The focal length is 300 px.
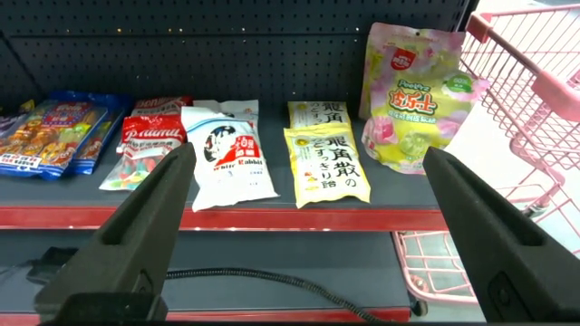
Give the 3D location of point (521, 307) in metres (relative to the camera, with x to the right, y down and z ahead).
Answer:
(0.058, 0.034, 0.076)

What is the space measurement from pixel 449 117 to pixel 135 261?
47.0 centimetres

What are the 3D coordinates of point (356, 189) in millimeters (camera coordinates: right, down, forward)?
(105, 31, 475)

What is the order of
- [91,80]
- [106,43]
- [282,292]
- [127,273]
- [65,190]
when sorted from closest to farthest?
[127,273] → [65,190] → [106,43] → [91,80] → [282,292]

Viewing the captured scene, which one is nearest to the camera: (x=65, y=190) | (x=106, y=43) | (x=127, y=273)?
(x=127, y=273)

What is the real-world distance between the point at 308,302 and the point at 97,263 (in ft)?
2.361

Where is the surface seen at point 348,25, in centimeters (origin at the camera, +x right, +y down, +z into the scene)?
(10.2, -25.5, 52.7)

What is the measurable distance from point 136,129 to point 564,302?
59.6cm

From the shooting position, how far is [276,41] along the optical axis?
54.8 centimetres

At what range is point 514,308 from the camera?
79mm

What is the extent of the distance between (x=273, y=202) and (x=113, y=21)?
425 mm

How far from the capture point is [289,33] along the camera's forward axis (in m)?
0.537

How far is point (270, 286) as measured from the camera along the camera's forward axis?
745 mm

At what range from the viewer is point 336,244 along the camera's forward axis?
810 millimetres

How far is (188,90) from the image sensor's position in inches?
24.55

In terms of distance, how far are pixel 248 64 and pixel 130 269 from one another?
56.0cm

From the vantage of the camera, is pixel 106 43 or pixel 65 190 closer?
pixel 65 190

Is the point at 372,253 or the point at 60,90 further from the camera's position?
the point at 372,253

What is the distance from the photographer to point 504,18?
0.542 metres

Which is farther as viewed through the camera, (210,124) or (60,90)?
(60,90)

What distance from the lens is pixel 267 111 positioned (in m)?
0.635

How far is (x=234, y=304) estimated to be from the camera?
0.720 metres

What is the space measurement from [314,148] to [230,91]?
9.12 inches
